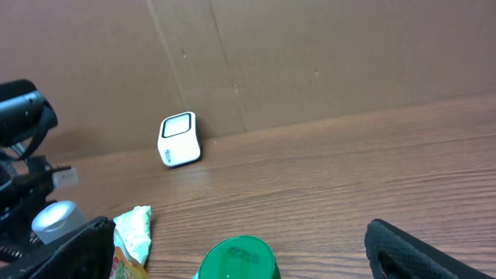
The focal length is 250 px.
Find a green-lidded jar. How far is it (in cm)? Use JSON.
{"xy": [240, 259], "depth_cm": 20.9}
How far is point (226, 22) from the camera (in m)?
0.550
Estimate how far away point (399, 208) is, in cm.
31.4
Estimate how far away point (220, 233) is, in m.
0.356
